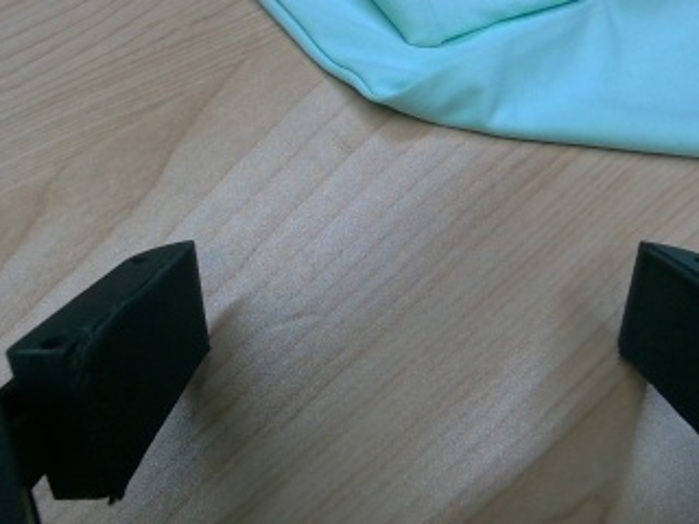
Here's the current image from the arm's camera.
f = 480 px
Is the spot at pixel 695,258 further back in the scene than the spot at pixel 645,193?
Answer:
No
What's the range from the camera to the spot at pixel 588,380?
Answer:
3.6 inches
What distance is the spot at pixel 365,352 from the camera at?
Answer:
3.8 inches
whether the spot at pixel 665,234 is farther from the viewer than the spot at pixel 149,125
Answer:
No
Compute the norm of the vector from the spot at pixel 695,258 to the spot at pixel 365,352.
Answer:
2.4 inches
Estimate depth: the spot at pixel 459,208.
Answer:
4.4 inches
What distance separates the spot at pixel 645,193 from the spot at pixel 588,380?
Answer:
2.0 inches
